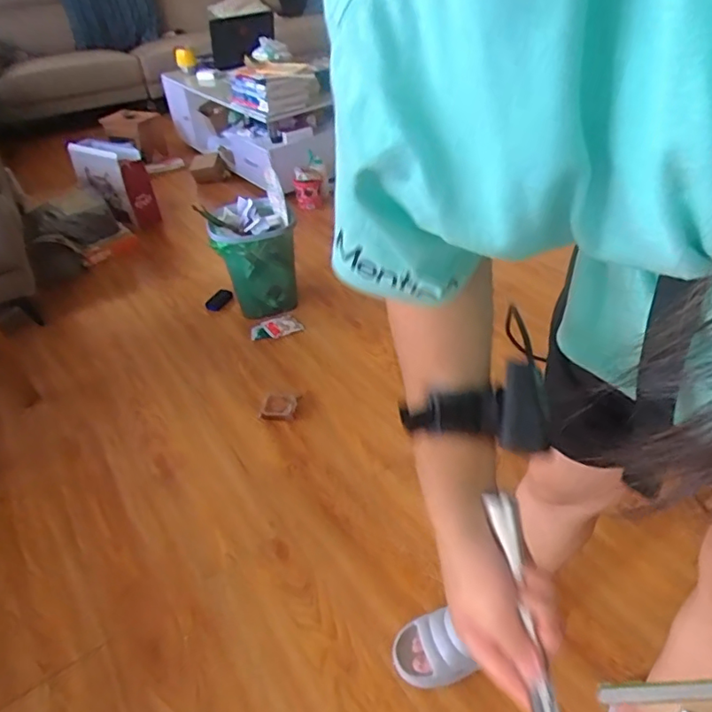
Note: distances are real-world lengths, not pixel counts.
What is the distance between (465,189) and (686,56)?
0.105m

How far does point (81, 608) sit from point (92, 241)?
1.700m

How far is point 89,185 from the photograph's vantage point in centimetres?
242.1

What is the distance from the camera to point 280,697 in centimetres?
94.7

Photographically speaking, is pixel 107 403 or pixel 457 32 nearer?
pixel 457 32

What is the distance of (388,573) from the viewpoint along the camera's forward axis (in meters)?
1.107

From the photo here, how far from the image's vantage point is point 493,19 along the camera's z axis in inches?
7.52

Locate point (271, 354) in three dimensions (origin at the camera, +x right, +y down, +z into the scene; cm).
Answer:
(-27.1, -0.4, 174.1)

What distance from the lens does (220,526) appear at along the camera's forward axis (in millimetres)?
1249

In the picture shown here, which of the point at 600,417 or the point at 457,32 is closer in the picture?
the point at 457,32

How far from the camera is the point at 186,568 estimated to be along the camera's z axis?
1173mm

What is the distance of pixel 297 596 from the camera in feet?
3.570

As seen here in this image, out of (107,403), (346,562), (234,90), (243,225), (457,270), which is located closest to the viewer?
(457,270)

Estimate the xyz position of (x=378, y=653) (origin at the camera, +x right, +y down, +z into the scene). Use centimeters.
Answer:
(4.0, 53.3, 97.3)

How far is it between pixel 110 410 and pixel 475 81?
1589mm

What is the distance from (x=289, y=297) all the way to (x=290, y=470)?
731mm

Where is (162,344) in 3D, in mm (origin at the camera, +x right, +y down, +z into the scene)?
(-644, -40, 1812)

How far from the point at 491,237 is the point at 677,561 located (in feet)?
3.804

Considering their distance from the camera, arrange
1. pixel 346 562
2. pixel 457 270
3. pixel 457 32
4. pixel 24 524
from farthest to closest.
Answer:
pixel 24 524
pixel 346 562
pixel 457 270
pixel 457 32

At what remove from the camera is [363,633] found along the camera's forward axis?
1006 millimetres

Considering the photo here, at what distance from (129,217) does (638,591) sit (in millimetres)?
2371

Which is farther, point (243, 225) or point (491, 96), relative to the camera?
point (243, 225)

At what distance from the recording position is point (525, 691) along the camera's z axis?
40.8 cm
